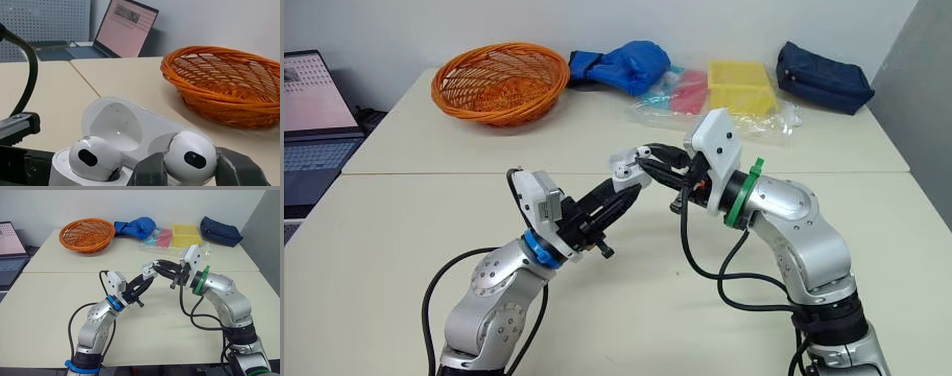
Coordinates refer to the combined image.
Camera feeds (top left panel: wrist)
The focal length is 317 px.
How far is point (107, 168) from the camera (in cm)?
11.7
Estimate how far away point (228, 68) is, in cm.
70.9
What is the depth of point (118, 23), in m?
1.136
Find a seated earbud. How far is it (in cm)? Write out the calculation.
Position in the image: (94, 157)
Edges: (69, 158), (121, 158)
Size in the image = 121 − 69 = 52 px
Real size ≈ 1.9 cm
Depth = focal length × real size ÷ size in the image = 317 × 1.9 ÷ 52 = 11.6 cm
